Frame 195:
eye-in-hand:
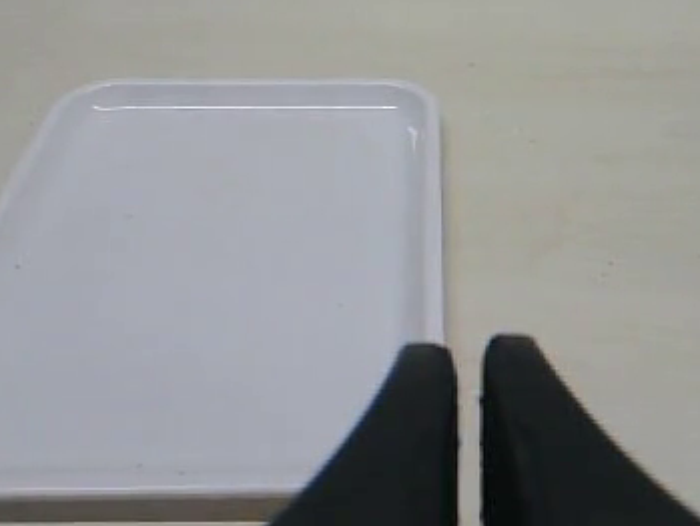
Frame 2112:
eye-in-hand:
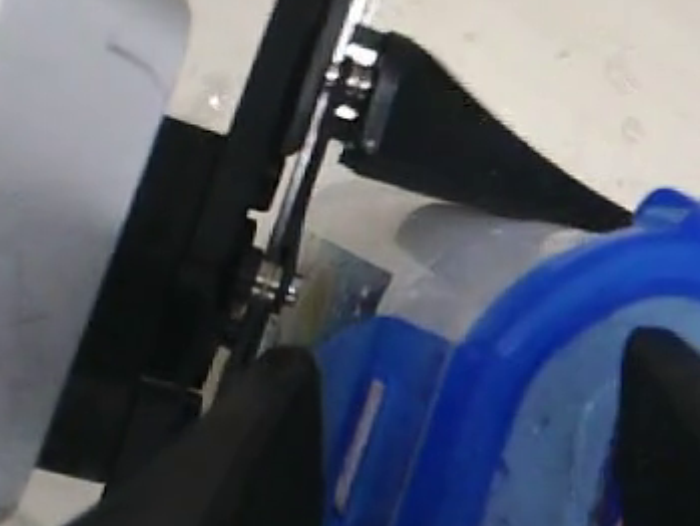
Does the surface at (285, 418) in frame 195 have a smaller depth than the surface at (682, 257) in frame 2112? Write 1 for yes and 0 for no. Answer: 0
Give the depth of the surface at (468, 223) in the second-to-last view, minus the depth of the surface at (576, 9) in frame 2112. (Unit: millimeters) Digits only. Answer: 156
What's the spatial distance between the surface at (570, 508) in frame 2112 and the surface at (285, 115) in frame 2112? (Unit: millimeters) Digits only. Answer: 74
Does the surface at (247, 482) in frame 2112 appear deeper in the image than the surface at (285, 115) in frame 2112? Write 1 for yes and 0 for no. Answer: 0
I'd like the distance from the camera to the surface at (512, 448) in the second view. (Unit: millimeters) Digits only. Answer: 121
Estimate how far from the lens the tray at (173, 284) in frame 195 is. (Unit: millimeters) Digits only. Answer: 433
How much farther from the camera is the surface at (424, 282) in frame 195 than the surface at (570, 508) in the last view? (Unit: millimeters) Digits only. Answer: 294
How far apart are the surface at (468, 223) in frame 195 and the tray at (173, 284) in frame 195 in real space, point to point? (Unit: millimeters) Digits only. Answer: 136
